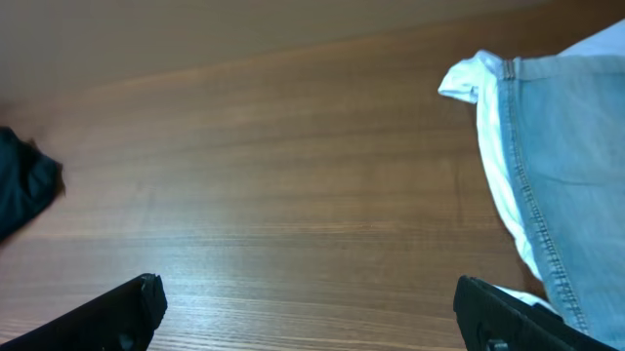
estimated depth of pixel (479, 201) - 37 cm
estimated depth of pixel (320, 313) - 34 cm
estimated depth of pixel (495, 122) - 41 cm
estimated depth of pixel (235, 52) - 63 cm
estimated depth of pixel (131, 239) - 46 cm
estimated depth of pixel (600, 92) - 39 cm
